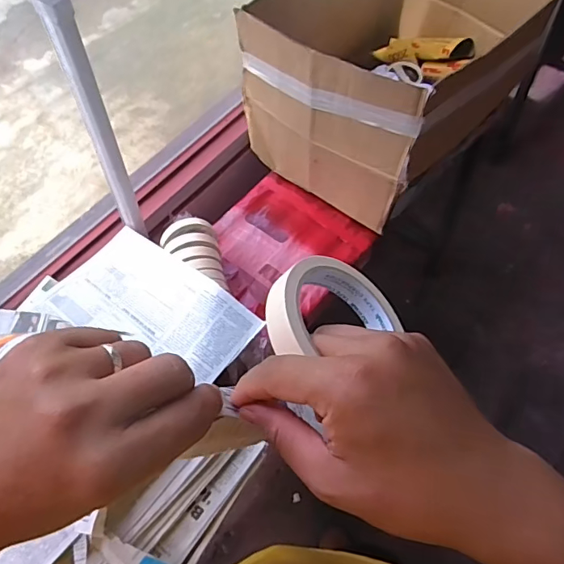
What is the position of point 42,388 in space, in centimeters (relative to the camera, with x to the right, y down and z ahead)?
(-9.9, 4.4, 19.3)

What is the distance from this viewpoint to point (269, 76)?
0.769 m

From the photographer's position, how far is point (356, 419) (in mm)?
213

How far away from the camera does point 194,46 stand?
227.6 cm

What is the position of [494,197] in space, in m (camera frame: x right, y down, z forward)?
(0.776, -0.309, 1.813)

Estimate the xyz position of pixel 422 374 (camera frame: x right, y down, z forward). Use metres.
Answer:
(0.066, 0.044, 0.229)

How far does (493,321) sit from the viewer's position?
5.166 feet

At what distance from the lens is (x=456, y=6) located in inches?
38.62

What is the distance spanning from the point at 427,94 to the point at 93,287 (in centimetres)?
56.0

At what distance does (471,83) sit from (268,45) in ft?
0.982

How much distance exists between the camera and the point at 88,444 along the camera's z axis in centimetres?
18.7

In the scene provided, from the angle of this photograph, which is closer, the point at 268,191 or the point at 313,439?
the point at 313,439

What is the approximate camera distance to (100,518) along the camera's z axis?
1.875 ft

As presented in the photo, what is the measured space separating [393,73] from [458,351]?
37.10 inches

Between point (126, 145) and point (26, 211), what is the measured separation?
51.8 centimetres

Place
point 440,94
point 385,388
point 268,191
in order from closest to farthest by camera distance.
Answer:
1. point 385,388
2. point 440,94
3. point 268,191

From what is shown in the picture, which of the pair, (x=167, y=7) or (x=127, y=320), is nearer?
(x=127, y=320)

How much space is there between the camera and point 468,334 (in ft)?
5.208

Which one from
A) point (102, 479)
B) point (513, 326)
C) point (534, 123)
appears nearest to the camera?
point (102, 479)

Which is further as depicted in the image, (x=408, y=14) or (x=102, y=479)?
(x=408, y=14)

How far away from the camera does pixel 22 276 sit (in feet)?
2.660

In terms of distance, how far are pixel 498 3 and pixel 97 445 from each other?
1.042 meters

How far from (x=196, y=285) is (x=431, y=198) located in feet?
3.482
